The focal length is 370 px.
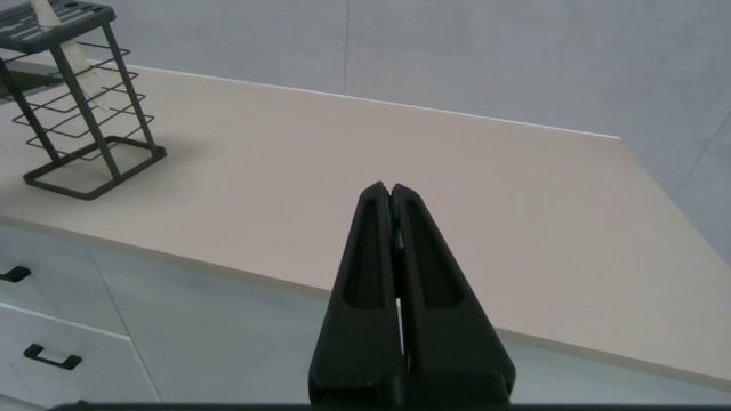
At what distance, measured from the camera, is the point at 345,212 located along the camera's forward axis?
1.620ft
